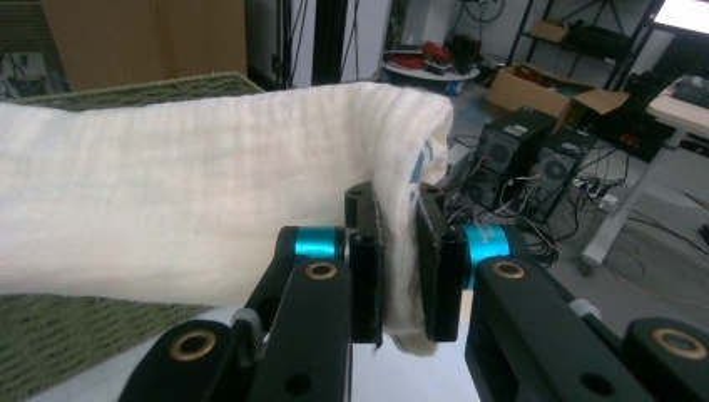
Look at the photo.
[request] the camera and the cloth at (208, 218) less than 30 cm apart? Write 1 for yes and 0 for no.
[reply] 1
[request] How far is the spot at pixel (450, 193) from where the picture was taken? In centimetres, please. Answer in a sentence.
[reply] The camera is separated from the spot at pixel (450, 193) by 165.4 cm.
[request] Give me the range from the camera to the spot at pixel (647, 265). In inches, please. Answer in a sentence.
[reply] In camera coordinates, the spot at pixel (647, 265) has a depth of 58.2 in.
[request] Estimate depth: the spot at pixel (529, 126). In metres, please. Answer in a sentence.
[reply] The spot at pixel (529, 126) lies at roughly 1.538 m from the camera.
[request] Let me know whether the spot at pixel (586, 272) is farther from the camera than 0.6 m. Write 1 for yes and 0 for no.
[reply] 1
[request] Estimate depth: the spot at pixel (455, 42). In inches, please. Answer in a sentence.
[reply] Seen from the camera, the spot at pixel (455, 42) lies at a depth of 116.3 in.
